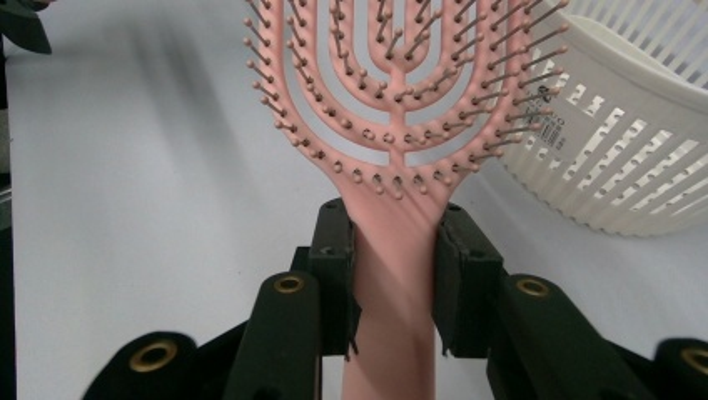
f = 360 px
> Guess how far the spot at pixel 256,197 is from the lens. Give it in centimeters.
22.6 centimeters
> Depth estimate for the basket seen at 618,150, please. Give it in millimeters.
145 millimeters
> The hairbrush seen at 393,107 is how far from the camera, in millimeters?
73 millimeters
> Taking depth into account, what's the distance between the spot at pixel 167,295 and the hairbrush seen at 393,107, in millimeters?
183 millimeters
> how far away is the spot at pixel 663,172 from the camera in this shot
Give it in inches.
5.5 inches
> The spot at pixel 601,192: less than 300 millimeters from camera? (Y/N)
Y
